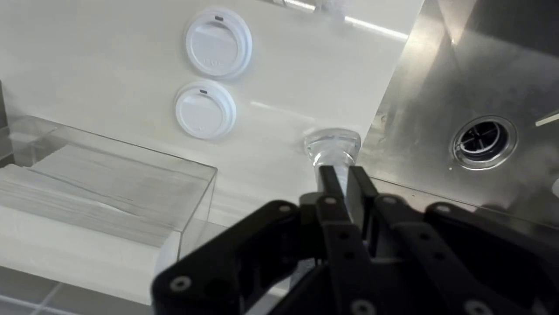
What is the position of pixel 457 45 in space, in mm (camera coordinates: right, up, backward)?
(306, 198, -560)

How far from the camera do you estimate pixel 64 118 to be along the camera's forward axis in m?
0.50

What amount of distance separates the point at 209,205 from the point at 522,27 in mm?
604

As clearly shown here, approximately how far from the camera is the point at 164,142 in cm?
50.5

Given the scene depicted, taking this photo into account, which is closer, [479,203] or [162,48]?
[162,48]

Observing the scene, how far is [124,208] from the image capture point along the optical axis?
1.326 ft

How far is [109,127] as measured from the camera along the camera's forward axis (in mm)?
502

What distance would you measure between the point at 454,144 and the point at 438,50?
7.76 inches

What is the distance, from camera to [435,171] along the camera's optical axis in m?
0.68

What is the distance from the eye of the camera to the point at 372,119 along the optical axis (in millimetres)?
456

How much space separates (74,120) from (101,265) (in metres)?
0.26

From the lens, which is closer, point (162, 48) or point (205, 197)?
point (162, 48)

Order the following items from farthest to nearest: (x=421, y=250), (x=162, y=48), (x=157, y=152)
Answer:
(x=157, y=152)
(x=162, y=48)
(x=421, y=250)

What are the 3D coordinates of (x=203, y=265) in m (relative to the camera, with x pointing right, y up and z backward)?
(-0.022, -0.031, -0.092)

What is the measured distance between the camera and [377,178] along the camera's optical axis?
0.70 m

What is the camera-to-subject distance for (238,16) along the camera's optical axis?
406 mm

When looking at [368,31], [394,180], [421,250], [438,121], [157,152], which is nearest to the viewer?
[421,250]

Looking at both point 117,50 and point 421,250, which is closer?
point 421,250

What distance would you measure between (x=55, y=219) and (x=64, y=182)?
86 mm

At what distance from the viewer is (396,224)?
4.31 inches

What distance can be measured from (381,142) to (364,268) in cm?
61.1

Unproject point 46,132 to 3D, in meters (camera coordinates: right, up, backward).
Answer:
(-0.373, 0.042, -0.509)

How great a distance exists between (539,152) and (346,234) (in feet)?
2.44
